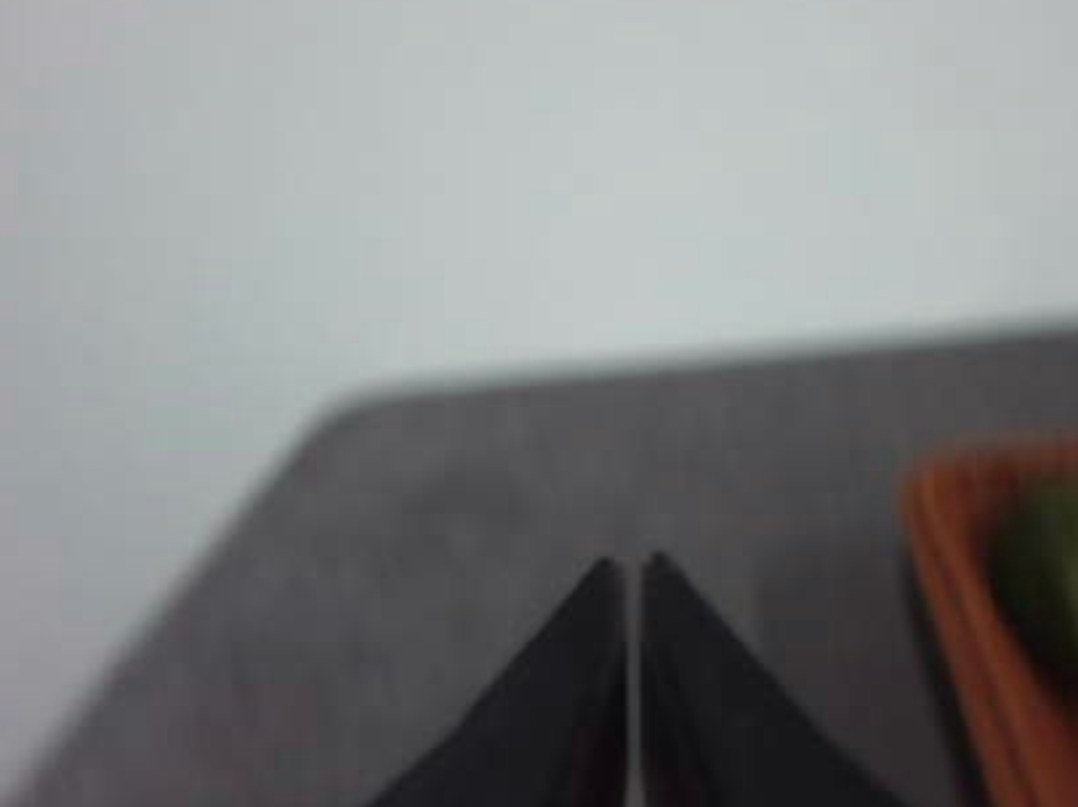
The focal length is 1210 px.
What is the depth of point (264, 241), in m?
0.755
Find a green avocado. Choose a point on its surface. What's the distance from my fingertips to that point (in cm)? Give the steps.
Where the fingertips would meet: at (644, 593), depth ≈ 12.3 cm
Green avocado: at (1074, 568), depth ≈ 39.4 cm
Ahead = object depth - fingertip depth = 39.4 - 12.3 = 27.1 cm
Right of the fingertips ≈ 14.2 cm
Down from the fingertips ≈ 5.7 cm
Distance = sqrt(ahead^2 + right^2 + down^2) = sqrt(27.1^2 + 14.2^2 + 5.7^2) = 31.1 cm
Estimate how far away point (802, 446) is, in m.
0.640
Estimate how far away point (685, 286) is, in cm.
75.5
